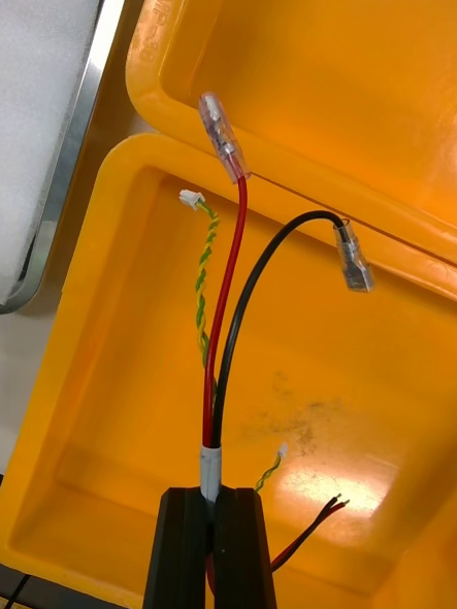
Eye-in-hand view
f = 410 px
Which is at a greater distance from the camera, the spot at (83, 387) or the spot at (386, 218)?
spot at (83, 387)
what is distance of the spot at (129, 241) to the camera
[cm] Digits only.
25.5
Looking at this photo, what's the depth of the spot at (333, 559) in cm? Digits only.
35.5
Estimate the camera's range to the spot at (328, 427). [cm] Digits only.
31.0
Check whether the distance from the camera to the spot at (118, 34) exceeds 40 centimeters. Answer yes or no.
no
How much distance separates the camera from the spot at (92, 136) in cm? Digits only.
24.6
